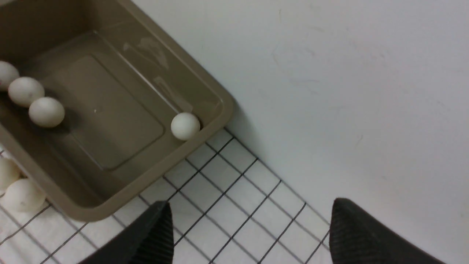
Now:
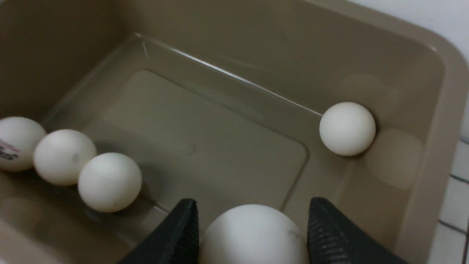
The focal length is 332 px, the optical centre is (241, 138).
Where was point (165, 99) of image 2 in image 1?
[96, 77]
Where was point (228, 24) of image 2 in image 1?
[142, 48]
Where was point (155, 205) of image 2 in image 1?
[69, 133]
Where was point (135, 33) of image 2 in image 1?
[93, 30]
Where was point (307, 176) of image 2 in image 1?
[157, 144]
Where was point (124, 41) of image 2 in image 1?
[85, 32]
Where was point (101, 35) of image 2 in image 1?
[70, 27]
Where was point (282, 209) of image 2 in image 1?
[133, 156]
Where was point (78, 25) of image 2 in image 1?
[56, 20]
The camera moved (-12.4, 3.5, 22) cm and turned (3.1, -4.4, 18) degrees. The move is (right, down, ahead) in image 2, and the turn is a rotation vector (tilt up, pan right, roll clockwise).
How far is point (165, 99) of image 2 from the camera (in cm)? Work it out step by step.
Same point in image 1: (96, 77)
Lens distortion: small
Without the rotation = (96, 77) rotated by (-3.1, 4.4, -18) degrees = (117, 139)
Disparity in x = 117 - 165 = -48 px
Pixels from centre = 117 - 241 = -124 px
Depth = (focal length × move right - pixels from centre × move ahead) / disparity = (332 × (-12.4) - (-124) × 22) / (-48) = (-4116.8 - (-2728)) / (-48) = -1388.8 / (-48) = 28.9 cm
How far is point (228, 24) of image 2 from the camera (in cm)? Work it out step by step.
Same point in image 1: (142, 48)
Lens distortion: small
Without the rotation = (142, 48) rotated by (-3.1, 4.4, -18) degrees = (150, 98)
Disparity in x = 150 - 228 = -78 px
Pixels from centre = 150 - 241 = -91 px
Depth = (focal length × move right - pixels from centre × move ahead) / disparity = (332 × (-12.4) - (-91) × 22) / (-78) = (-4116.8 - (-2002)) / (-78) = -2114.8 / (-78) = 27.1 cm
